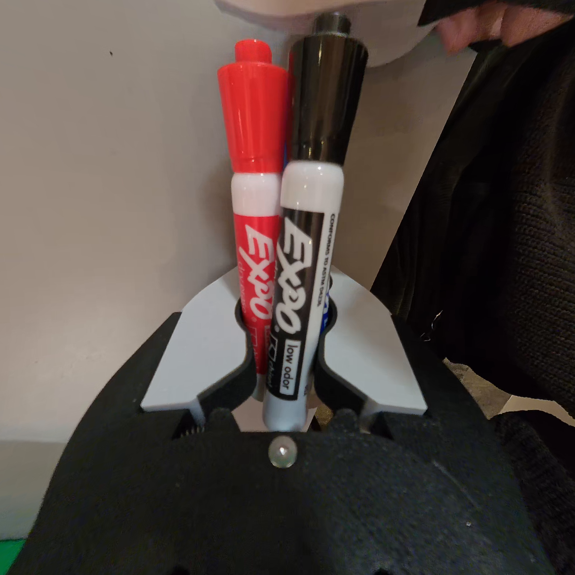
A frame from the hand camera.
please estimate depth for the black marker at 314,217
Give it in millimetres. Digits only. 64
What's the depth of the spot at 288,164 in this frame? Give it in millimetres. Digits only. 63
Which is more close to camera, the red marker at 255,199 or the spot at 116,185? red marker at 255,199
Which lies at a shorter distance from the camera: the spot at 110,407 or the spot at 557,534? spot at 110,407
Which one is more distant from the lens: the spot at 474,182 or the spot at 518,325? spot at 474,182
From where this photo was taken, how far away is the spot at 563,307? Give it in millimetres. Digits only. 170
Compute the norm of the vector from the black marker at 314,217 to the red marker at 255,199. Give it in millimetres. Digits only. 19
